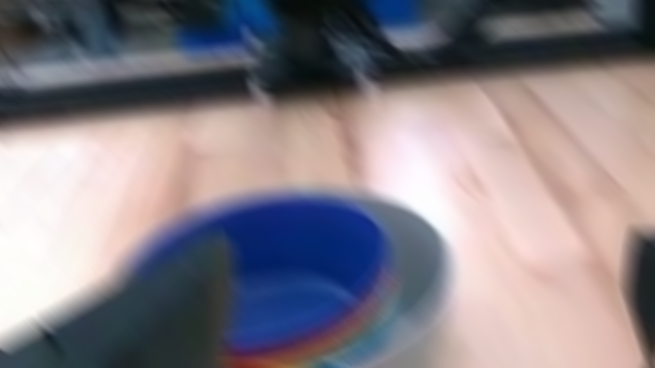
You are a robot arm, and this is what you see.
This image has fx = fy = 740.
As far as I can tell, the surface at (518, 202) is 50.4 centimeters from the camera.
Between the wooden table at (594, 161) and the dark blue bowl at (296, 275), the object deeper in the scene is the wooden table.
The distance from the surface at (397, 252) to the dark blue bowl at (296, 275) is 6.1 centimeters.
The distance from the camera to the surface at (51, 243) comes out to 52.4 centimeters.
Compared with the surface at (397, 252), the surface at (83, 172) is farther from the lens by 26.0 centimeters.
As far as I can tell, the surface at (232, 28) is 237.4 centimeters from the camera.
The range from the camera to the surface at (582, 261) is 43.3 centimeters.
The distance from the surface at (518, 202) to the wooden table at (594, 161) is 8.9 centimeters.
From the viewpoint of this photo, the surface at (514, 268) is 43.4 centimeters away.
